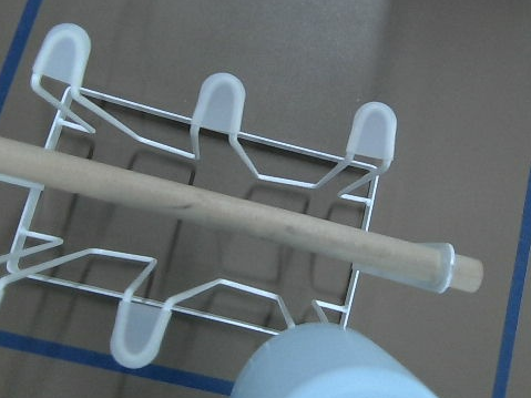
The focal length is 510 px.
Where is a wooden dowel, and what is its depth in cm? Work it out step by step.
Pixel: (408, 262)
Endpoints: (188, 221), (197, 187)
Apparent span = sqrt((197 - 188)^2 + (221 - 187)^2) = 35 px
True span ≈ 1.3 cm
Distance = focal length * true span / apparent span = 510 * 1.3 / 35 = 18.9 cm
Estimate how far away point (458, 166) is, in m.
0.392
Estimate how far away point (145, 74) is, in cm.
37.4
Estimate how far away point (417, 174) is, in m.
0.387
